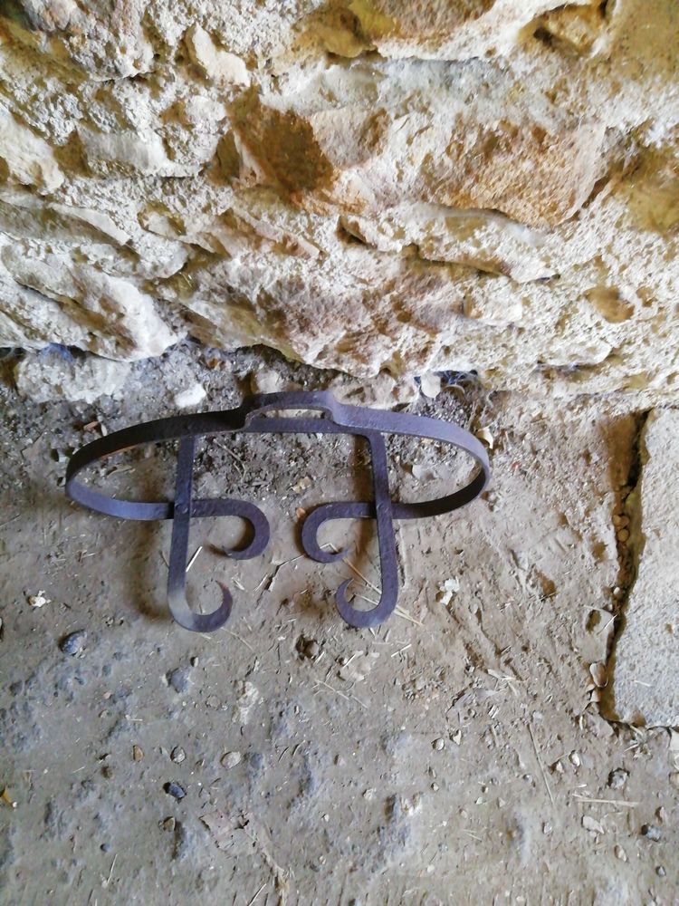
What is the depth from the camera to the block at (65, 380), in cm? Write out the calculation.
Opposite edges: (13, 375), (125, 383)
Real size parallel to the image plane ≈ 17.2 cm
Size in the image = √((125 - 13)² + (383 - 375)²) = 112 px
Focal length ≈ 680 px
Distance from the camera = focal length × real size / size in the image = 680 × 17.2 / 112 = 104.4 cm
